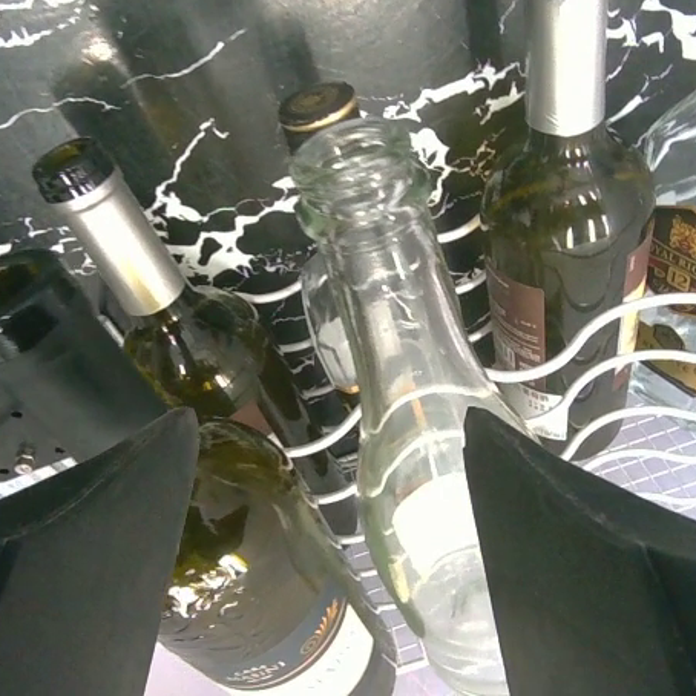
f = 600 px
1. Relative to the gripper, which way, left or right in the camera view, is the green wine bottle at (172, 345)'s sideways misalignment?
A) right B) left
B
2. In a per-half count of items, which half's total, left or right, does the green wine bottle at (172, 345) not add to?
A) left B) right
B
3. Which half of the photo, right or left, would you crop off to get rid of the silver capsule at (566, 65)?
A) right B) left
A
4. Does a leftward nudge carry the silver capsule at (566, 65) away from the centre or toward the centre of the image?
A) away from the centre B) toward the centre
B
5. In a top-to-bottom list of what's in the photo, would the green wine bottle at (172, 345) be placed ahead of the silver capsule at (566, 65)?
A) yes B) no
B
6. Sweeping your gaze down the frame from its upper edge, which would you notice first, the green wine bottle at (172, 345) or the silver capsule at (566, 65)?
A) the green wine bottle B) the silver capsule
B
